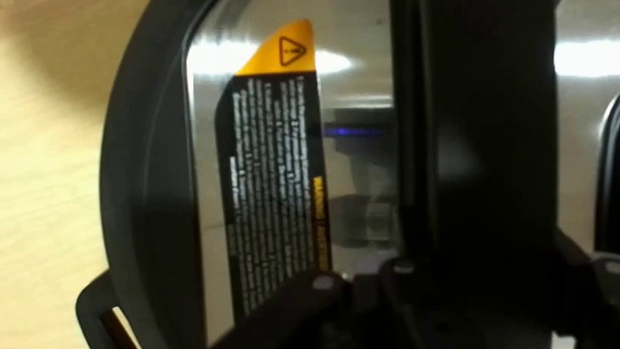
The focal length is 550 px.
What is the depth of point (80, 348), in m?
0.504
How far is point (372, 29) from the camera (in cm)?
17.1
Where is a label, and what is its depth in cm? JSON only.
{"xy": [269, 108], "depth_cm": 17.3}
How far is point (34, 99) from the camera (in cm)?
46.0
